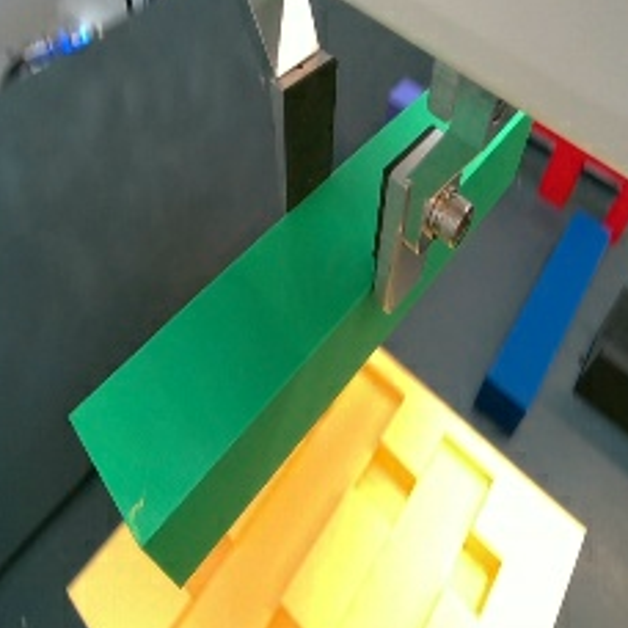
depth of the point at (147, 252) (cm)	36.0
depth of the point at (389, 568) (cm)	27.0
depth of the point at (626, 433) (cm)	36.0
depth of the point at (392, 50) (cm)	52.9
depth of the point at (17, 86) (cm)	31.1
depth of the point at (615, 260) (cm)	45.4
